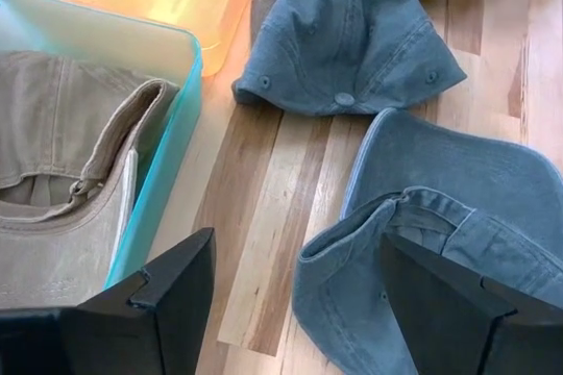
Viewed in portrait after a clockwise quarter-turn, does the blue-grey hat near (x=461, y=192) lie toward the bottom or top? Bottom
Taking x to grow rightward, would the offset dx = x_object - x_centre for the blue-grey hat be positive or negative? Positive
